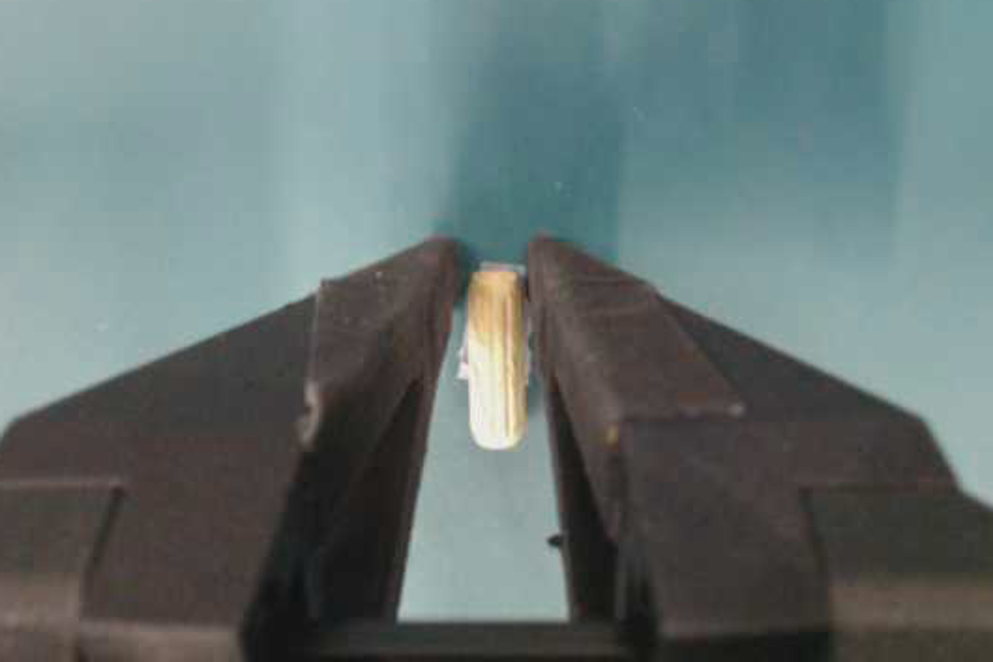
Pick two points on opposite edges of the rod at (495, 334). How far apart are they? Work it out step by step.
Physical span ~ 2.9 cm
Edge pixels: (495, 263), (495, 451)
Span in pixels = 451 - 263 = 188 px
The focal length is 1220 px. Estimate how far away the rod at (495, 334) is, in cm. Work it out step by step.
Depth = focal length * physical span / span in pixels = 1220 * 2.9 / 188 = 18.8 cm
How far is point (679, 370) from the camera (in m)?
0.100
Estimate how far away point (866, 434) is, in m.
0.085
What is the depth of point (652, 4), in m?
0.176
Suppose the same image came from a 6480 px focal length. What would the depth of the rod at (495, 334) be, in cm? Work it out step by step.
Depth = focal length * physical span / span in pixels = 6480 * 2.9 / 188 = 100.0 cm
